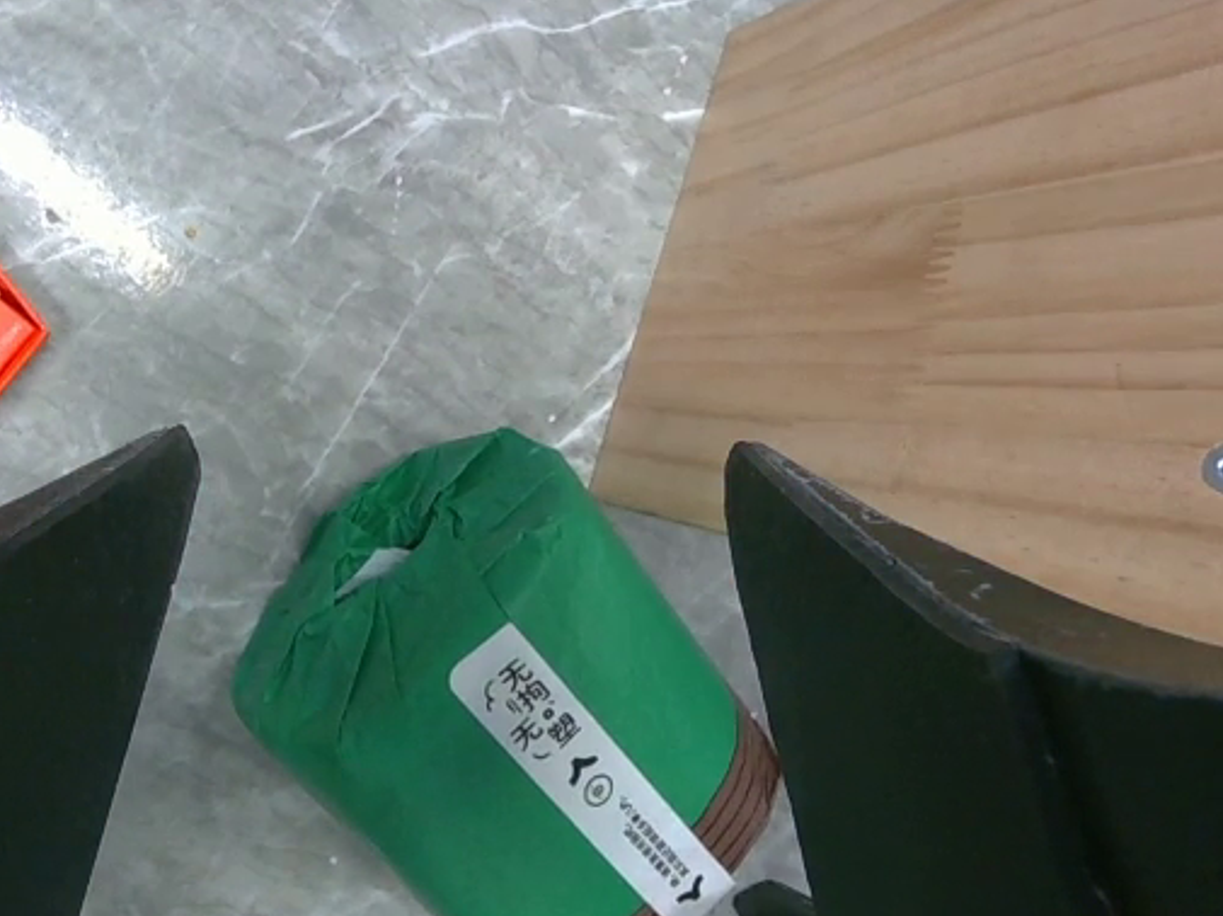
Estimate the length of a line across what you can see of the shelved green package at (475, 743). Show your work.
Real size ≈ 9.5 cm
Opposite edges: (360, 830), (664, 602)
Size in pixels = √((664 − 360)² + (830 − 602)²) = 380 px
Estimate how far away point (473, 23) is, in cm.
33.6
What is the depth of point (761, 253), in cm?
31.7
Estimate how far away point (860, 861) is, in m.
0.09
